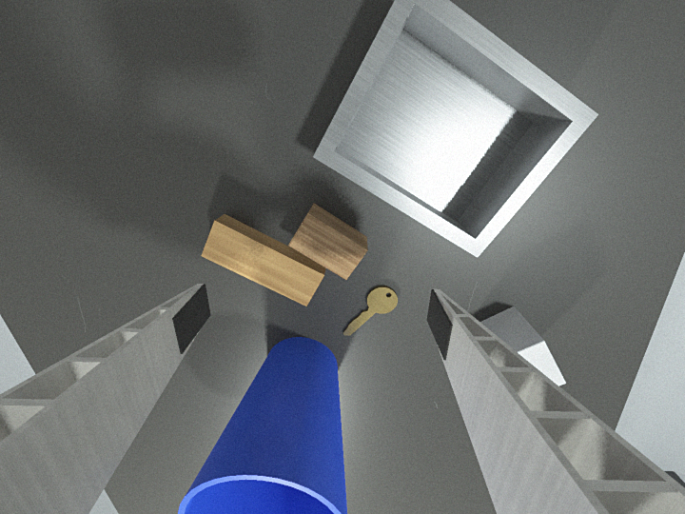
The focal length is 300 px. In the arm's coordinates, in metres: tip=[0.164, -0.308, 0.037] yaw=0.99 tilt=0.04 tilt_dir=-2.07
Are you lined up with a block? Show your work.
Block: pixel (329, 242)
Where the gripper would land: (329, 253)
Offset right in the picture ≈ -0.001 m
Offset up in the picture ≈ 0.007 m
Picture right, in the arm's axes = (cos(yaw), sin(yaw)) = (cos(0.99), sin(0.99)) = (0.549, 0.836)
Picture up, in the arm's axes = (-sin(yaw), cos(yaw)) = (-0.836, 0.549)
Move = offset right × picture right + offset up × picture up = -0.001 × (0.549, 0.836) + 0.007 × (-0.836, 0.549) = (-0.006, 0.003) m
New position = tip + move = (0.164, -0.308) + (-0.006, 0.003) = (0.158, -0.305) m
Distance to move = √((-0.006)² + 0.003²) = 0.007 m
Lined up (within 0.02 m)? 0.007 < 0.02, so yes
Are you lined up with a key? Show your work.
Key: pixel (375, 306)
Where the gripper would land: (329, 253)
Offset right in the picture ≈ 0.031 m
Offset up in the picture ≈ -0.051 m
Picture right, in the arm's axes = (cos(yaw), sin(yaw)) = (cos(0.99), sin(0.99)) = (0.549, 0.836)
Picture up, in the arm's axes = (-sin(yaw), cos(yaw)) = (-0.836, 0.549)
Move = offset right × picture right + offset up × picture up = 0.031 × (0.549, 0.836) + (-0.051) × (-0.836, 0.549) = (0.060, -0.002) m
New position = tip + move = (0.164, -0.308) + (0.060, -0.002) = (0.224, -0.310) m
Distance to move = √(0.060² + (-0.002)²) = 0.060 m
Lined up (within 0.02 m)? 0.060 ≥ 0.02, so no
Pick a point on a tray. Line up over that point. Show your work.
Tray: pixel (450, 123)
Where the gripper would land: (329, 253)
Offset right in the picture ≈ 0.067 m
Offset up in the picture ≈ 0.073 m
Picture right, in the arm's axes = (cos(yaw), sin(yaw)) = (cos(0.99), sin(0.99)) = (0.549, 0.836)
Picture up, in the arm's axes = (-sin(yaw), cos(yaw)) = (-0.836, 0.549)
Move = offset right × picture right + offset up × picture up = 0.067 × (0.549, 0.836) + 0.073 × (-0.836, 0.549) = (-0.024, 0.096) m
New position = tip + move = (0.164, -0.308) + (-0.024, 0.096) = (0.140, -0.212) m
Distance to move = √((-0.024)² + 0.096²) = 0.099 m
Lined up to begin with (within 0.02 m)? 0.099 ≥ 0.02, so no
